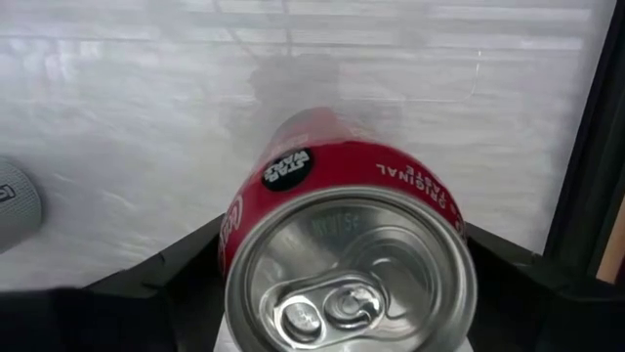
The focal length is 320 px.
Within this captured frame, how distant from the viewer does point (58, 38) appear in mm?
165

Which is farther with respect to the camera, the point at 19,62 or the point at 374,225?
the point at 19,62

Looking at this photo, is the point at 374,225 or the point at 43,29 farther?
the point at 43,29

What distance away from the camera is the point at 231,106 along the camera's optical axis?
17.4cm

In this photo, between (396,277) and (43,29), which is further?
(43,29)

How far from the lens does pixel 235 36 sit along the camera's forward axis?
164mm

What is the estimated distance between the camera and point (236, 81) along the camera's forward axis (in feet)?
0.558

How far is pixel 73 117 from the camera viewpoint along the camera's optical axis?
0.177 m

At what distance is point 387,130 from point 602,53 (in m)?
0.116

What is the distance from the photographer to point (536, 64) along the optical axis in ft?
0.541

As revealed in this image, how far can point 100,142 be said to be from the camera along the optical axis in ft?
0.593

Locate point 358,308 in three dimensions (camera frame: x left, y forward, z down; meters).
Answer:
(-0.011, 0.070, 0.029)

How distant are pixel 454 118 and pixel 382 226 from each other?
130 mm

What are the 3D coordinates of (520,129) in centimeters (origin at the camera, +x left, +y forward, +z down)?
(-11.7, 17.5, -2.6)

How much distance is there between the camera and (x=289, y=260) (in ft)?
0.229

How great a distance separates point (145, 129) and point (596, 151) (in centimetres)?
25.0

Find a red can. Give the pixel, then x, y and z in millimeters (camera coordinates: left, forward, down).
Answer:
[342, 181], at (-7, 67, 1)

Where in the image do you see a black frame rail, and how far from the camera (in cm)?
(596, 128), 17.0 cm

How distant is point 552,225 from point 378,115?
12.8 cm
